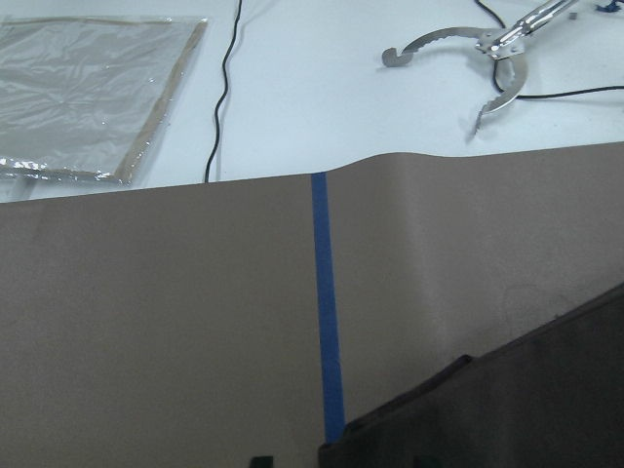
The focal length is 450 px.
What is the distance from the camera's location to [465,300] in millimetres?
273

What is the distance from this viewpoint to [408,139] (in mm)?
369

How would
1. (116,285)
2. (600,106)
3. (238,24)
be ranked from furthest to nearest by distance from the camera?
(238,24) → (600,106) → (116,285)

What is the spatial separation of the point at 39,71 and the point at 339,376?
507 millimetres

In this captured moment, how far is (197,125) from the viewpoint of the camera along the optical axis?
0.432 m

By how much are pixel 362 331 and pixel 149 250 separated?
0.480ft

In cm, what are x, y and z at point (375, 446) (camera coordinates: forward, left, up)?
(22.3, -3.1, -10.3)

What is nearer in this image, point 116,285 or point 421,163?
point 116,285

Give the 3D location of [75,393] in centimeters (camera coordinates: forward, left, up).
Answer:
(25.1, 13.1, -8.7)

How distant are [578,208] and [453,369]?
0.147 metres

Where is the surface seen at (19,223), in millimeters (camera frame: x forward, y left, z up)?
(308, 199, 9)

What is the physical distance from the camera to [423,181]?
318mm

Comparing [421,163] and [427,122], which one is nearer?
[421,163]

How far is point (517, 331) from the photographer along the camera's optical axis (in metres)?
0.263

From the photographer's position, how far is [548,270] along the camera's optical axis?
0.926 ft

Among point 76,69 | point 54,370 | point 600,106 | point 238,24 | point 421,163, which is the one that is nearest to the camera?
point 54,370

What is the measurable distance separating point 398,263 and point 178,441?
16.1 cm

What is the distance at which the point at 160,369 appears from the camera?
0.256 m

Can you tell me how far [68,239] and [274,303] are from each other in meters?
0.147

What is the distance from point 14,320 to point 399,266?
23.7cm

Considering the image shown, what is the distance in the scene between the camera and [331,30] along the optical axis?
1.536 feet

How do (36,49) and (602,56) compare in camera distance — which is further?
(36,49)

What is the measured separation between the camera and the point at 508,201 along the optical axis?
0.309 m
